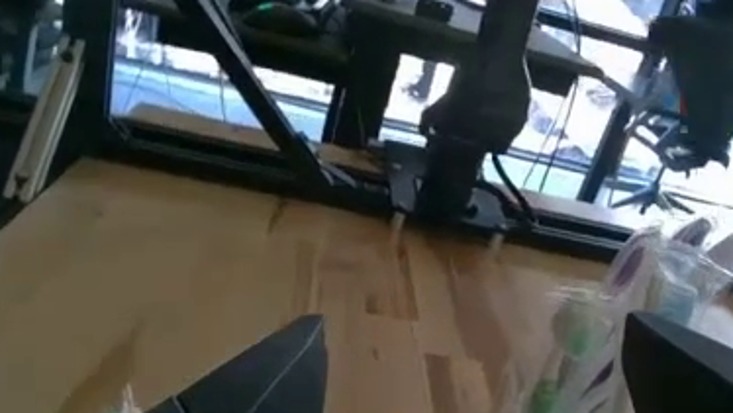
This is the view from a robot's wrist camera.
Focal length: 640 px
[request] Guess how far pixel (594, 325) is from the lens. Answer in m.
[reply] About 0.221 metres
[request] Q: distance between pixel (138, 169) and pixel (561, 370)? Answer in m.
[reply] About 0.482 metres
[request] I'm wondering how far pixel (61, 231) is from pixel (340, 404). Answer in m.
[reply] About 0.254 metres
[request] does pixel (6, 302) sit further than 0.3 metres away from the lens
(yes/no)
[reply] Yes
